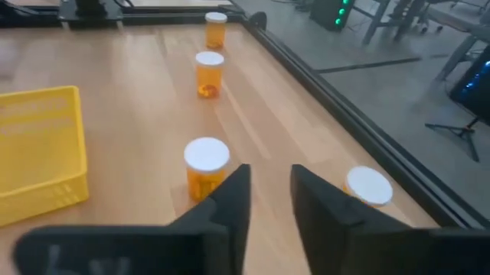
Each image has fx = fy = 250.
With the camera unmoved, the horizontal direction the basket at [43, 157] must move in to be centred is right.
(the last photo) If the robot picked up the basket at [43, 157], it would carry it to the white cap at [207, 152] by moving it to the right in the frame.
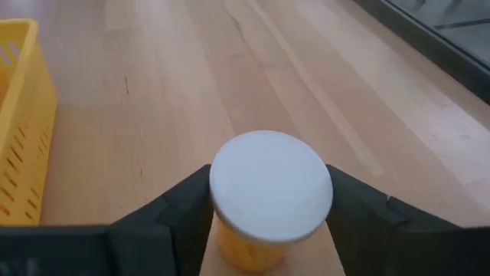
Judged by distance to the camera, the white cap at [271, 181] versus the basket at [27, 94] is closer.
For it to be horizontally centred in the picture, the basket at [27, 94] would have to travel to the right.
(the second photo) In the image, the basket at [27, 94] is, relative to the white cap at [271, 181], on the left.
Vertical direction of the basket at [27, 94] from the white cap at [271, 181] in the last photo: up
